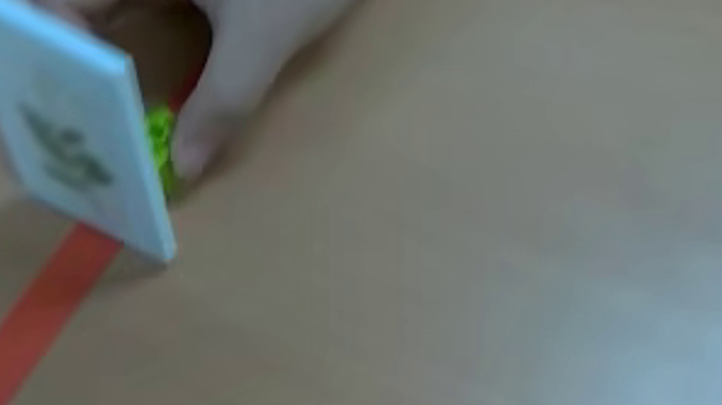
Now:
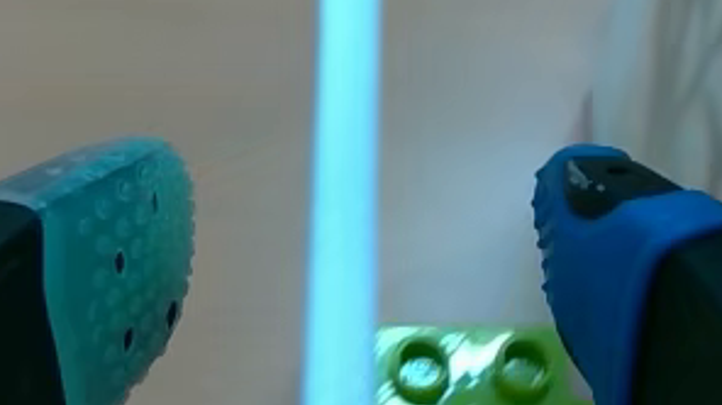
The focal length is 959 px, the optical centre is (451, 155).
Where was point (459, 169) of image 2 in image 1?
out of view
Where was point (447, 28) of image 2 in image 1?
out of view
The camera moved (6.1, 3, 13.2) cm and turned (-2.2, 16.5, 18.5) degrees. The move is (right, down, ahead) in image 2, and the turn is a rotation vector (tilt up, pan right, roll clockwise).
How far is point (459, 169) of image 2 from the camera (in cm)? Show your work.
Same point in image 1: out of view, so can't triangulate
Estimated depth ≈ 20.8 cm
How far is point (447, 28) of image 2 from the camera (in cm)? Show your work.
Same point in image 1: out of view, so can't triangulate
Estimated depth ≈ 22.6 cm
